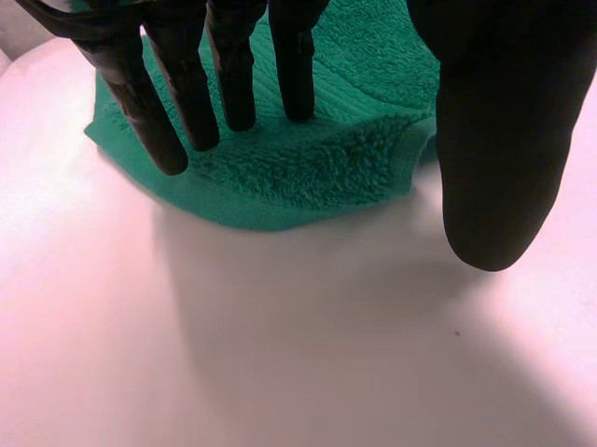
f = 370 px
camera-to-point at (40, 45) distance:
0.599 meters
the point at (19, 34) range from camera:
0.595 meters
straight-line distance the point at (43, 44) to the point at (40, 45):
0.009 meters
sensor-to-point at (43, 44) distance:
0.595 meters
